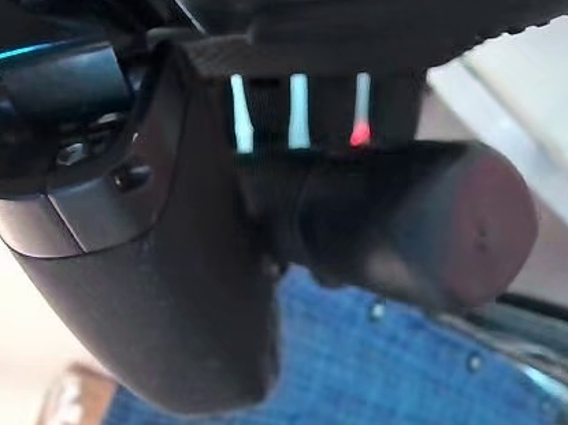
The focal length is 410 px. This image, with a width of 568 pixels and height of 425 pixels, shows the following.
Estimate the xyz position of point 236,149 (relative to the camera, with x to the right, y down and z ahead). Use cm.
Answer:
(-1.1, -1.5, 9.6)

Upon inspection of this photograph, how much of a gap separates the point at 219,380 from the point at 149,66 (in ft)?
0.187

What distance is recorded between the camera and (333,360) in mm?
263

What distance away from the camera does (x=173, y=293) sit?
65mm

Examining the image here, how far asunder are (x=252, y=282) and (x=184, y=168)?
27 mm

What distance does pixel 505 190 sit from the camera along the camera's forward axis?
0.265ft

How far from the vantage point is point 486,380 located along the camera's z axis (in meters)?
0.353

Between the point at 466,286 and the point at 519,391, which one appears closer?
the point at 466,286

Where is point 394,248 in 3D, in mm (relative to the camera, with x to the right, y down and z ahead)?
(19, 6, 71)

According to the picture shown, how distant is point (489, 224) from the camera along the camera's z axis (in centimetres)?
8.1

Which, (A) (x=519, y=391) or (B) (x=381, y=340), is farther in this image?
(A) (x=519, y=391)

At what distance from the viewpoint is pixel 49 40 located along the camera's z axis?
55 millimetres

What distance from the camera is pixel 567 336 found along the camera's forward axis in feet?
1.092

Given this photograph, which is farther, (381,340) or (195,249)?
(381,340)

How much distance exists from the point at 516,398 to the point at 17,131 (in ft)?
1.449

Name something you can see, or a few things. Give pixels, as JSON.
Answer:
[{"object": "round handle grip", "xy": [420, 219]}]

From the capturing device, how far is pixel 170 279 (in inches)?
2.49

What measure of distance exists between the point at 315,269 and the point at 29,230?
5.0 cm
